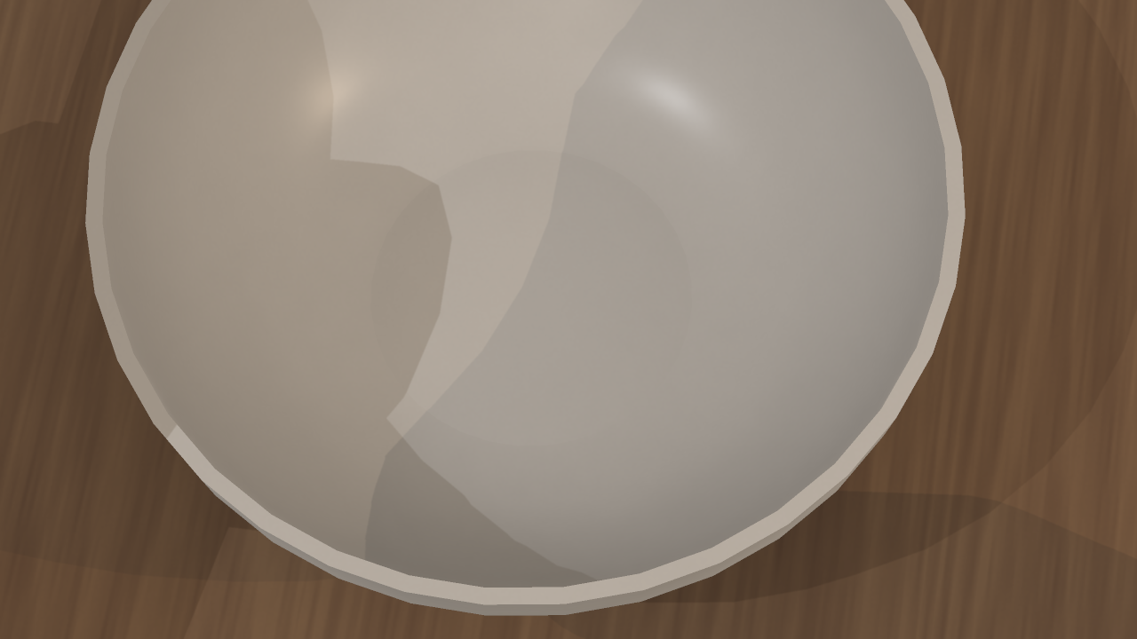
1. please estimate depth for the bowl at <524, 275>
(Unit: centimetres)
60.7
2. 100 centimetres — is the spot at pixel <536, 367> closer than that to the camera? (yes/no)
yes
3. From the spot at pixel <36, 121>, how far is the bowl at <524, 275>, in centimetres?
10.3
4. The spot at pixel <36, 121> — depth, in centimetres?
62.5
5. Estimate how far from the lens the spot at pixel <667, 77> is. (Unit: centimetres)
61.5
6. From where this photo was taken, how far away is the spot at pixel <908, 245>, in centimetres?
57.6
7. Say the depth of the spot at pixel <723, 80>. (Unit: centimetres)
61.0
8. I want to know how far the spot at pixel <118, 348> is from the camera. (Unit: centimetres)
54.7
